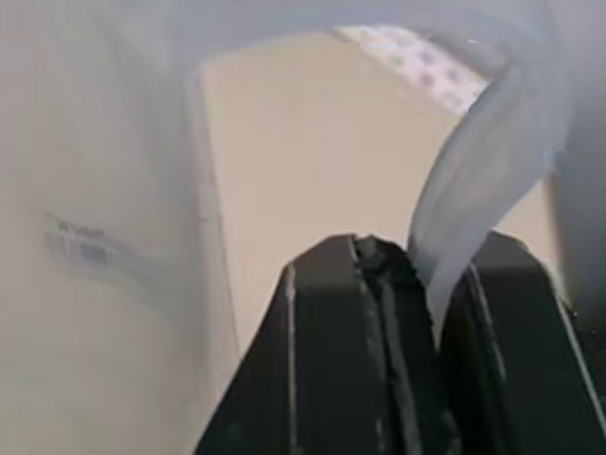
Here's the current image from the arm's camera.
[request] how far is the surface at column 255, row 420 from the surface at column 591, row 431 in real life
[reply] Around 2.3 centimetres
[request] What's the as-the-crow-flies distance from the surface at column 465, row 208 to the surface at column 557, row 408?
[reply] Around 2.0 centimetres
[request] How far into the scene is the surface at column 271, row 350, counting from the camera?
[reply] Around 6.6 centimetres
